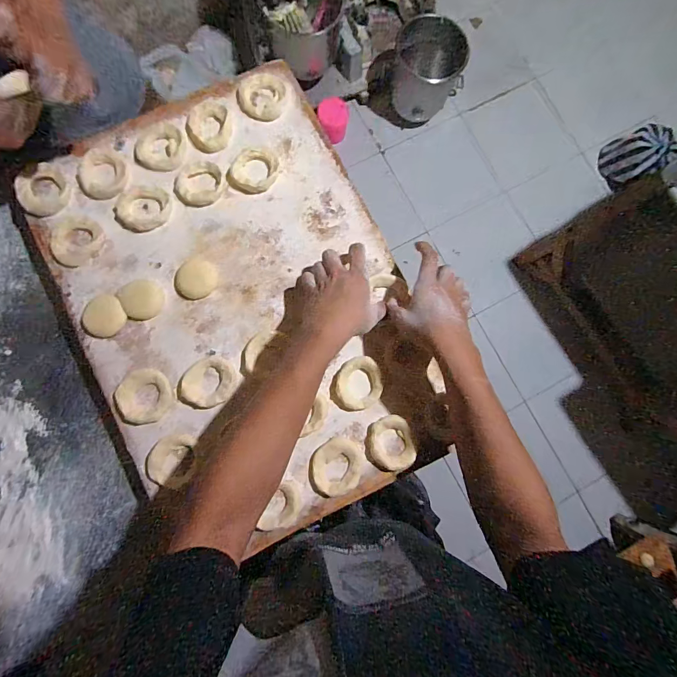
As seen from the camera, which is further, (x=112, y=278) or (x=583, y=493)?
(x=583, y=493)

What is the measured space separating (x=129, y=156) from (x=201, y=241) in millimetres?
159

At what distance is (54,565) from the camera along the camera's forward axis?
465 millimetres

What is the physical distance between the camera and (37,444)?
19.24 inches

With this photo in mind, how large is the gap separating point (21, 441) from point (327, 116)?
4.762 feet

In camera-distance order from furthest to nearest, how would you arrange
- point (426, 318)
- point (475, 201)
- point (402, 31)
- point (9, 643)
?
point (475, 201) → point (402, 31) → point (9, 643) → point (426, 318)

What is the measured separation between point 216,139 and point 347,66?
4.144 feet

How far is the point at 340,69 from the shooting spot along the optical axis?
144.1 centimetres

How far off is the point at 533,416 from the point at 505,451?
1.351m

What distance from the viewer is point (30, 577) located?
1.517ft

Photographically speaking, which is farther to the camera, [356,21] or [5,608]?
[356,21]

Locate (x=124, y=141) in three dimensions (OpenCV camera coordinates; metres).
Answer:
(-0.299, -0.275, 0.503)

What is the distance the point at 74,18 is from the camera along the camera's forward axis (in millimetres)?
535

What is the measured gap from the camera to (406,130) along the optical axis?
155.6cm

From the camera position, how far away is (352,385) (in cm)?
47.1

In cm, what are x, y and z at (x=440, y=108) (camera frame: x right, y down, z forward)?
(42.1, -95.1, 149.1)

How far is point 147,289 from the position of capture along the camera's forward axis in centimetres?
47.6

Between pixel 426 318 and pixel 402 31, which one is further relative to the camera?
pixel 402 31

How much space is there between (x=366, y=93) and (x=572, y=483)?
1841 mm

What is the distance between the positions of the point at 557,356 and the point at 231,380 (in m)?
1.467

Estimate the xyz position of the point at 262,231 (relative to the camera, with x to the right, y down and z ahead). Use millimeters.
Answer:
(-105, -148, 499)

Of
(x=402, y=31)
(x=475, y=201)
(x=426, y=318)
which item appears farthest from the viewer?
(x=475, y=201)

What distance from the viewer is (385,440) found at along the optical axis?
46.9 centimetres
